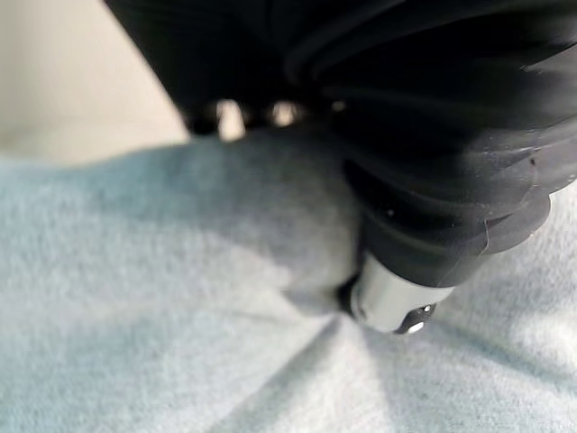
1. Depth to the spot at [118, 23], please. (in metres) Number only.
0.074
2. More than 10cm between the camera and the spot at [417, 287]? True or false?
False.
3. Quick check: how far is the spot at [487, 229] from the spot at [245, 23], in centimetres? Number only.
7.2
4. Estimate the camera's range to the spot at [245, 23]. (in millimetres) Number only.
65
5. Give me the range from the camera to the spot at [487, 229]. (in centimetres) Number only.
6.3
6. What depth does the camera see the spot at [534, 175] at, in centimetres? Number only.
5.6
